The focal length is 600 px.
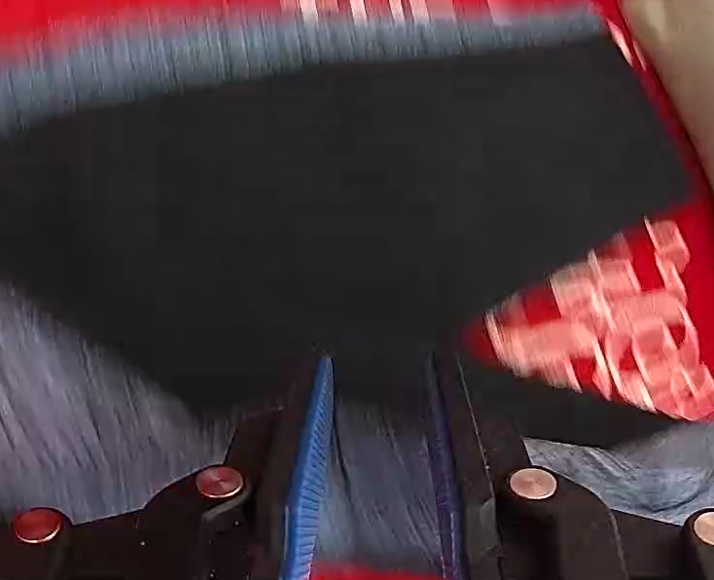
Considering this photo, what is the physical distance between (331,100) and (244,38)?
5.3 cm

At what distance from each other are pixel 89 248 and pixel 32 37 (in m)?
0.100

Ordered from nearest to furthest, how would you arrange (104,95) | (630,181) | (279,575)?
(279,575)
(104,95)
(630,181)

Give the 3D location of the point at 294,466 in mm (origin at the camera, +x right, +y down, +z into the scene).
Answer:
(-10, 28, 92)

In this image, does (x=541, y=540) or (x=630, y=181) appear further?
(x=630, y=181)

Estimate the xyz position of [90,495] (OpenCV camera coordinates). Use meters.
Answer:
(-0.109, 0.088, 0.222)

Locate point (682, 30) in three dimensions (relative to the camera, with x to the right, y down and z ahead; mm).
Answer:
(215, -165, 327)

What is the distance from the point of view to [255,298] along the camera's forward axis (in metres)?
0.261

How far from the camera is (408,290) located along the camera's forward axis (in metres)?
0.287

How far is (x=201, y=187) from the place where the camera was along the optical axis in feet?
0.837

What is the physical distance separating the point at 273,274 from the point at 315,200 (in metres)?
0.040

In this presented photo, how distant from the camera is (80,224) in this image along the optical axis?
232mm

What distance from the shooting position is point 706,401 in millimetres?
331

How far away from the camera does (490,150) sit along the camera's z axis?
0.313 meters

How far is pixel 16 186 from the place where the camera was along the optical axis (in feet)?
0.722

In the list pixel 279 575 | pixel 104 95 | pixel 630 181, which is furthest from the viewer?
pixel 630 181

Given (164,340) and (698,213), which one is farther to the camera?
(698,213)

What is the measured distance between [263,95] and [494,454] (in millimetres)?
222

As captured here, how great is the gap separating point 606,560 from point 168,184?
0.751 ft

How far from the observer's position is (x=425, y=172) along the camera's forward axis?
29.9 centimetres

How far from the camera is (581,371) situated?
11.85 inches
